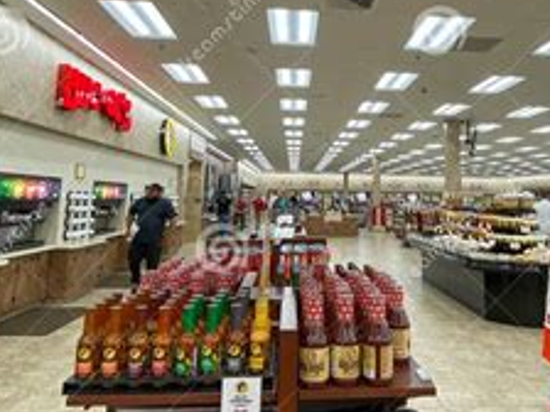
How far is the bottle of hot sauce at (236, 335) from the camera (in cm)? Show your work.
Opposite edges: (240, 297), (233, 375)
Actual span ~ 26.6 cm
Span in pixels = sqrt((240 - 233)**2 + (375 - 297)**2) = 78 px
Focal length ~ 480 px
Depth = focal length * actual span / span in pixels = 480 * 26.6 / 78 = 163.7 cm
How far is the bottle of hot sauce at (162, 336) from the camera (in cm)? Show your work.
Opposite edges: (164, 303), (160, 378)
Actual span ~ 24.9 cm
Span in pixels = sqrt((164 - 160)**2 + (378 - 303)**2) = 75 px
Depth = focal length * actual span / span in pixels = 480 * 24.9 / 75 = 159.4 cm
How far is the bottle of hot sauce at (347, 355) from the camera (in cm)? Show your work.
Opposite edges: (345, 320), (345, 384)
Actual span ~ 22.8 cm
Span in pixels = 384 - 320 = 64 px
Depth = focal length * actual span / span in pixels = 480 * 22.8 / 64 = 171.0 cm
